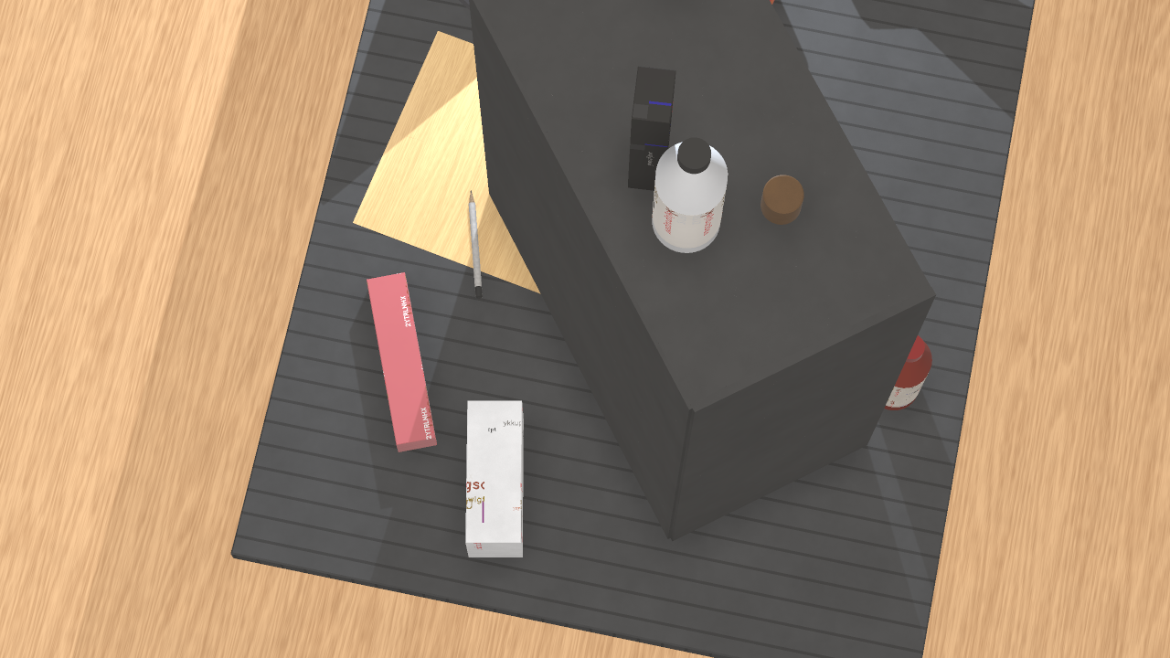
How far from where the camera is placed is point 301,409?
2.999 meters

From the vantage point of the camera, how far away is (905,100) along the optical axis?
3.111 meters

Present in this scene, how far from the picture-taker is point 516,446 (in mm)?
2897

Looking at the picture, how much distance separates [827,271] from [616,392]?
44.9 centimetres

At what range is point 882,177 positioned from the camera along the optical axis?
308.2 cm

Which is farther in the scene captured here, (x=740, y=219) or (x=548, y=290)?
(x=548, y=290)

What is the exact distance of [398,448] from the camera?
2.965m

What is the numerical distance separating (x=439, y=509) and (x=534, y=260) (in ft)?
1.023

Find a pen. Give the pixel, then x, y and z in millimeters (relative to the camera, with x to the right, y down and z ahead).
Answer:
(475,248), at (-132, -97, 3047)

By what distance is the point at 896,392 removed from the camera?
292.3cm

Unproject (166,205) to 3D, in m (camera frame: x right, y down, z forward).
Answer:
(-0.642, -0.190, 3.883)

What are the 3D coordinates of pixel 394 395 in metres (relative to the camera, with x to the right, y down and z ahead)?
(-0.223, 0.078, 2.965)

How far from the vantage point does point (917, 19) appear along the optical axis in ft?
10.305

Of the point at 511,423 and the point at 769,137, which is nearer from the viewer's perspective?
the point at 769,137

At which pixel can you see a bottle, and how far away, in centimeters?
[689, 196], 228.6 centimeters

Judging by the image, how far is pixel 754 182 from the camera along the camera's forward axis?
244.1 centimetres

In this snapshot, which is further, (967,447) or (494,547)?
(967,447)

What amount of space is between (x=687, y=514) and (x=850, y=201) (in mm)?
541

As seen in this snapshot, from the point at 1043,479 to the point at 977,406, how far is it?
0.479 ft
